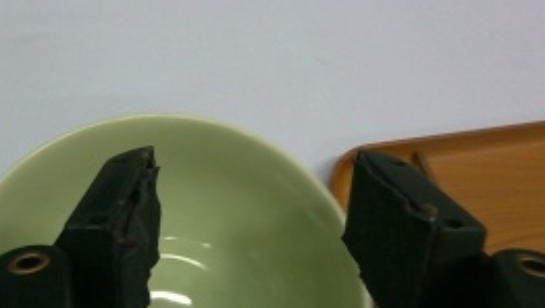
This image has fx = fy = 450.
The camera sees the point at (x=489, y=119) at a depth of 304 mm.
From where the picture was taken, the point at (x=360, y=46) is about 327 mm away.
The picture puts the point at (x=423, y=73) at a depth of 320 mm.
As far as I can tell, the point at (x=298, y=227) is 165 mm from the camera.
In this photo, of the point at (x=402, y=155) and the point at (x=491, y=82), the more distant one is the point at (x=491, y=82).
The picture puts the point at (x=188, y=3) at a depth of 324 mm.
